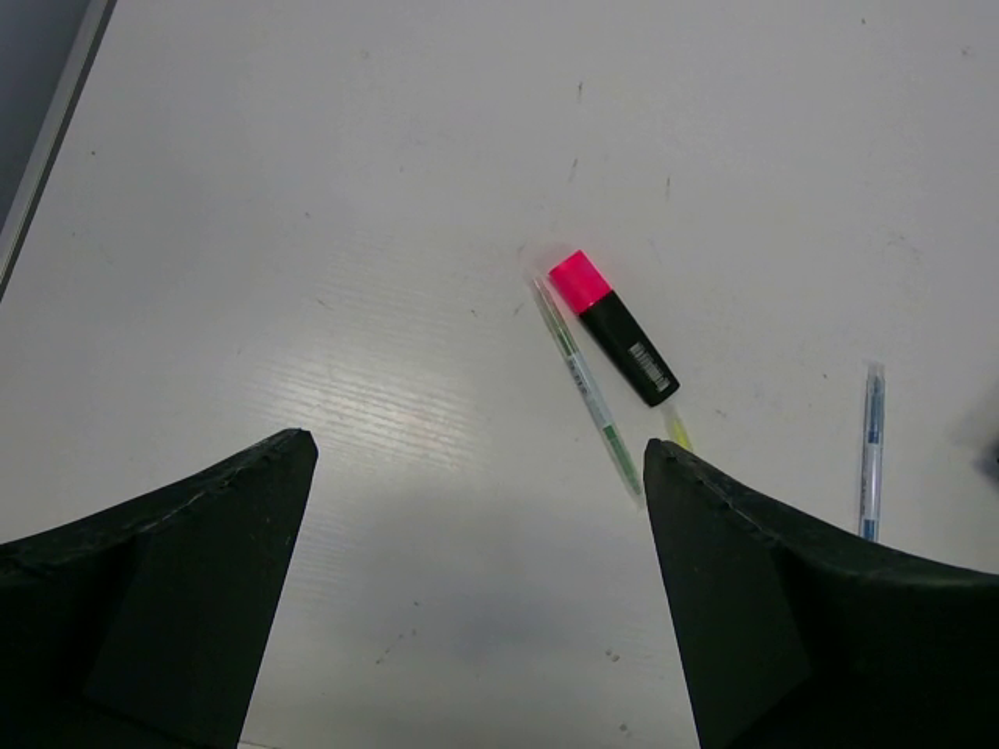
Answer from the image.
The remaining forward travel before the fingers are even with the pink highlighter near (578, 281) is 20 centimeters.
Right now, the green pen near (553, 319) is 24 centimeters from the gripper tips.
Laterally, the pink highlighter near (578, 281) lies away from the gripper tips by 5 centimeters right.
